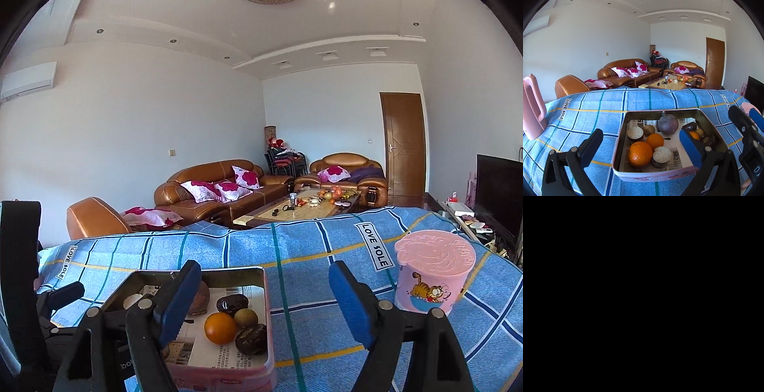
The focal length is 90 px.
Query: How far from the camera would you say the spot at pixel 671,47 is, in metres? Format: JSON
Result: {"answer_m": 3.43}
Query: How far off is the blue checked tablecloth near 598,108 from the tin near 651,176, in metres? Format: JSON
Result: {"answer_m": 0.24}
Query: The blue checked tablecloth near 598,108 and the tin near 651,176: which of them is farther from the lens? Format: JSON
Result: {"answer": "blue checked tablecloth"}
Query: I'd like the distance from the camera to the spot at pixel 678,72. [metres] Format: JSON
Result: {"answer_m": 2.92}
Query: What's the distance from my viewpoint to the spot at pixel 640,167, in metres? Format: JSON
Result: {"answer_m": 0.12}
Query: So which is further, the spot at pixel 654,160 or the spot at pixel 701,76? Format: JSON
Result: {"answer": "spot at pixel 701,76"}
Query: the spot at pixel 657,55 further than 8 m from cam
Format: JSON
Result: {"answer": false}
